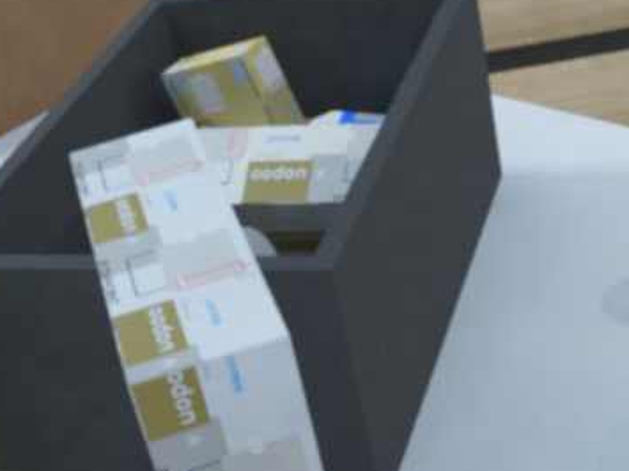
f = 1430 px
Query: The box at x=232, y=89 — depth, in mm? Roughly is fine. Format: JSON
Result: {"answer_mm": 1029}
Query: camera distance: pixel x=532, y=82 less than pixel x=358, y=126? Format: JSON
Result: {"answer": false}
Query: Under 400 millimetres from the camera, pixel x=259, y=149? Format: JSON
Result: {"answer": false}
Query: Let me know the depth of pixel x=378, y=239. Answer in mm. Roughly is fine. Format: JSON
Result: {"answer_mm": 817}
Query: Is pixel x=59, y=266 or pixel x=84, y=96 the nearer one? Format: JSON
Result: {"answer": "pixel x=59, y=266"}
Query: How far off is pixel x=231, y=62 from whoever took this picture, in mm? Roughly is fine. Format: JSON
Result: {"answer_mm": 1015}
